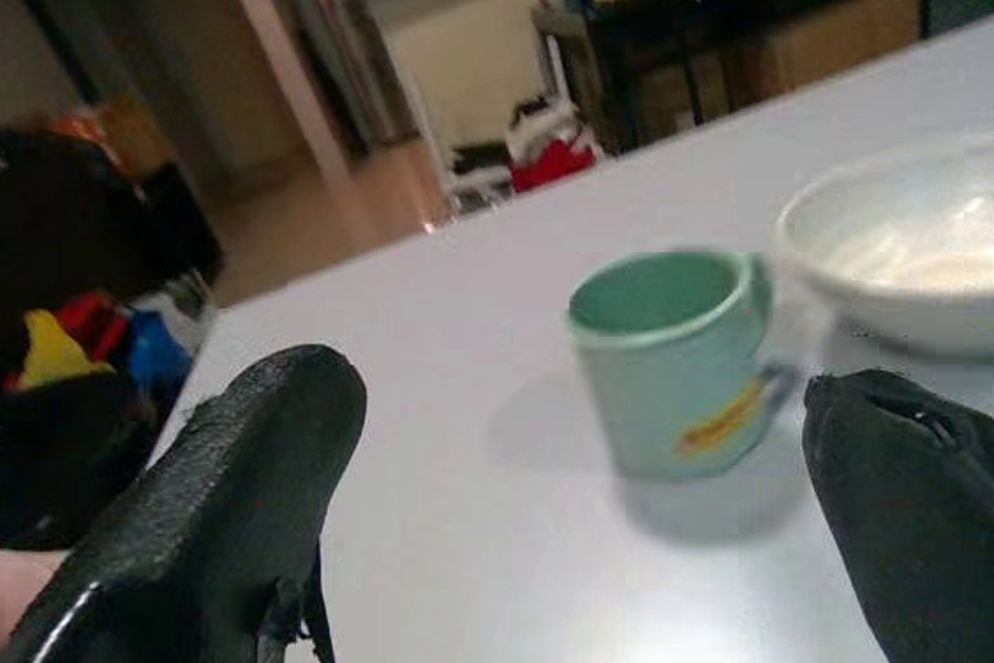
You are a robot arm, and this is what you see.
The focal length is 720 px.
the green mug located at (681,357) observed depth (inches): 11.6
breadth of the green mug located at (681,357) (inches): 3.0
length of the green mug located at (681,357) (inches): 4.3
